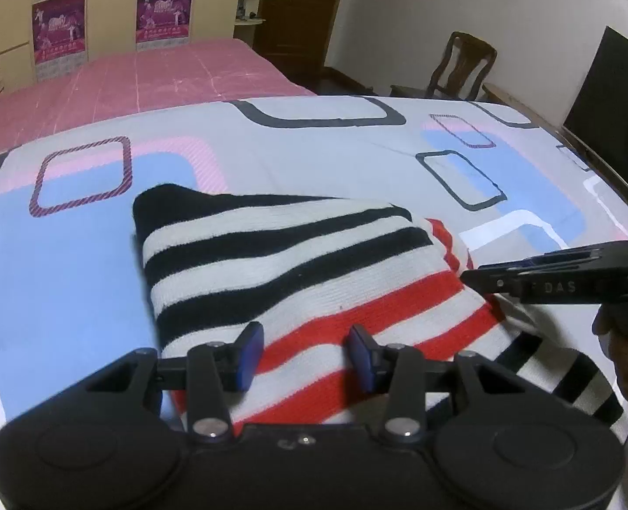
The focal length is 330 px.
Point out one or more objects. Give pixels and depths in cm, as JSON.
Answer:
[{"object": "bed", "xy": [359, 157], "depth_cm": 34.4}]

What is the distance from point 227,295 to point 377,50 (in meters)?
3.069

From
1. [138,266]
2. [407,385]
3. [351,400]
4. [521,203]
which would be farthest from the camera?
[521,203]

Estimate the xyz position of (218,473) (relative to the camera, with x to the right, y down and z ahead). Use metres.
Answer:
(-0.018, 0.041, 0.049)

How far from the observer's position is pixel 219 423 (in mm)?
61

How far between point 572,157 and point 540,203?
0.434 meters

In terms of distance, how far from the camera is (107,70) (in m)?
1.073

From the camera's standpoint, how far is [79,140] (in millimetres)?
279

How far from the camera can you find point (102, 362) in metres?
0.145

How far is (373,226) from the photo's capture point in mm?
199

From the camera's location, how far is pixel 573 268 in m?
0.148

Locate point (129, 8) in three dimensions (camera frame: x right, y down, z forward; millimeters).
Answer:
(-1203, -1627, 1405)

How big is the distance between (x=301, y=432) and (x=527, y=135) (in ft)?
2.625

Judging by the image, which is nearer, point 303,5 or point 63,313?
point 63,313

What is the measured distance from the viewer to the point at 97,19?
4.341ft

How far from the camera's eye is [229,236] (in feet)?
0.577

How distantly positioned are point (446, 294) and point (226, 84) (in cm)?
114.1
